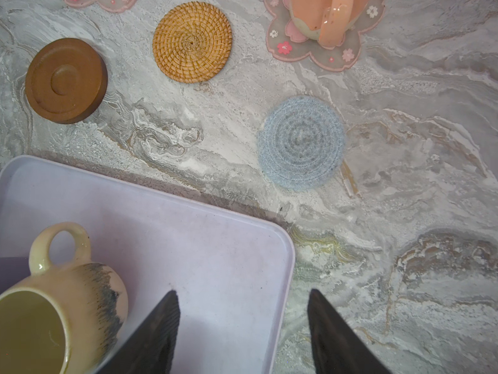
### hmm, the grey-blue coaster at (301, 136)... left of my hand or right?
Right

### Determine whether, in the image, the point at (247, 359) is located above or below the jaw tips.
Below

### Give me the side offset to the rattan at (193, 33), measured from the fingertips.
Left: 6.5 centimeters

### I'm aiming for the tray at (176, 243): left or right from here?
Left

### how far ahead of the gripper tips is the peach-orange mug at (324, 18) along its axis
Around 18.9 centimeters

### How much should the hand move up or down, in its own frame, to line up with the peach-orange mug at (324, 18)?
Up: 13.1 centimeters

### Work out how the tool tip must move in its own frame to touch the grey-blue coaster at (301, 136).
Right: 7.2 centimeters, up: 2.1 centimeters and forward: 18.9 centimeters

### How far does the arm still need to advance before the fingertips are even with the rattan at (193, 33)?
Around 27.0 centimeters

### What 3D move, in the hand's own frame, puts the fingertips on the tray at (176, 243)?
Left: 7.9 centimeters, down: 8.6 centimeters and forward: 13.4 centimeters

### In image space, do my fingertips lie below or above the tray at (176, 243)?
Below

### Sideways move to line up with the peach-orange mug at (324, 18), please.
Right: 8.0 centimeters

